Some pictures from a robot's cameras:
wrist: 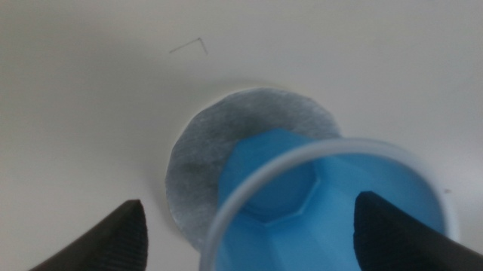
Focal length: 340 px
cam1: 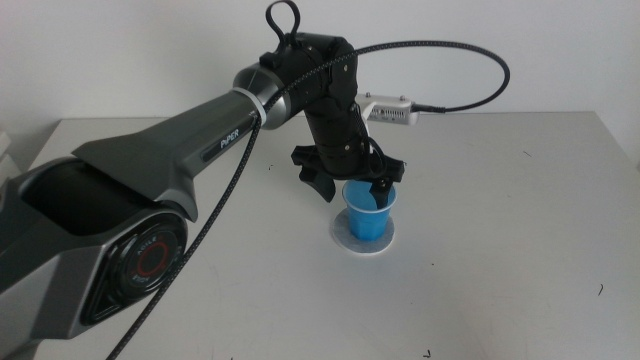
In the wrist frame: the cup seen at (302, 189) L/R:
Right.
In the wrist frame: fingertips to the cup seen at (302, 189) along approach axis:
63 mm.
